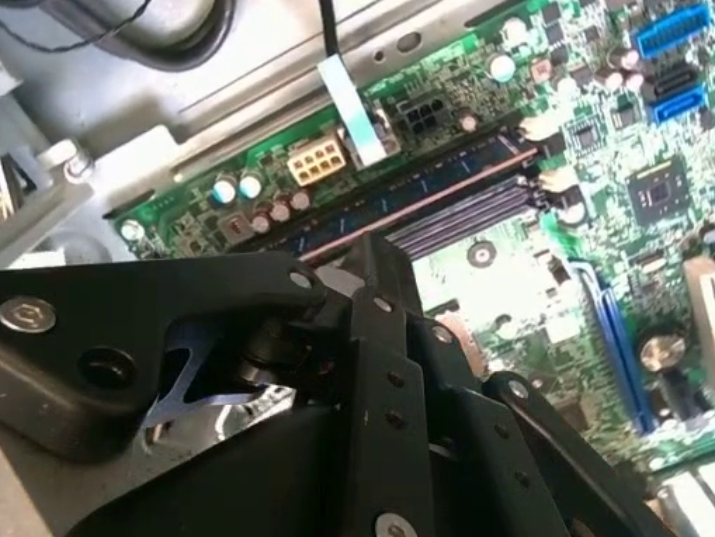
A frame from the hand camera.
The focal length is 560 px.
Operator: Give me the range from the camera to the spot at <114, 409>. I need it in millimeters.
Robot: 65 mm.
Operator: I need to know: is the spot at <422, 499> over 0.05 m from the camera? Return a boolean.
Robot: True
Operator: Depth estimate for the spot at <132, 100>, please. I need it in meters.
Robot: 0.209 m.
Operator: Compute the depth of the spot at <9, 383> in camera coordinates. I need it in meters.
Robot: 0.063 m.
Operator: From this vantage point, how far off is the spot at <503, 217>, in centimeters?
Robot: 21.4 cm.
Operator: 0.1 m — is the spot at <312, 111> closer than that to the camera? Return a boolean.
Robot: False
